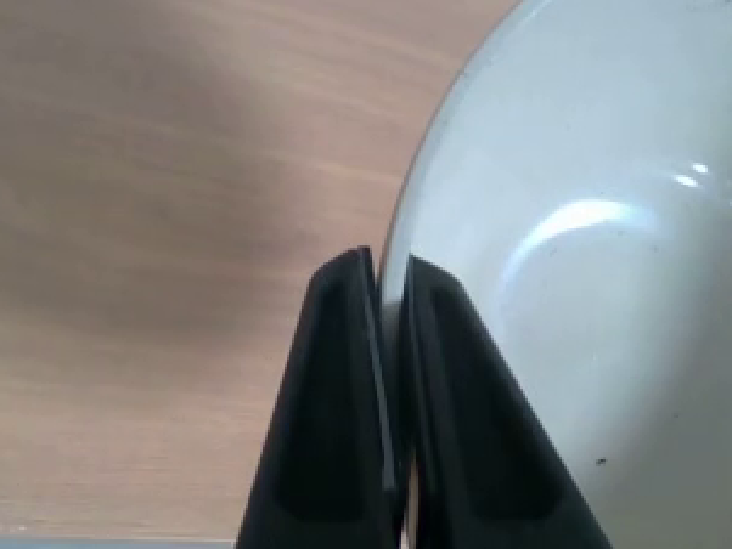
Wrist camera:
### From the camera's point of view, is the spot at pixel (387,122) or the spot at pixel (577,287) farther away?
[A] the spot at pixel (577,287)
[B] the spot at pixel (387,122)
B

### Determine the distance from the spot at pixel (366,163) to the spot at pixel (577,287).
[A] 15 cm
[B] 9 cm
A

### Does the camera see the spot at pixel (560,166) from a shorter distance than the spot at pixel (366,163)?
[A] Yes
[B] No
A

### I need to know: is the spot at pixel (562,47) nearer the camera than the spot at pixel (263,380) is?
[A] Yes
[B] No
A

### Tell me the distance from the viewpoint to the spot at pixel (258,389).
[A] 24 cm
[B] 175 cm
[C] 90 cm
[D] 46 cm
A

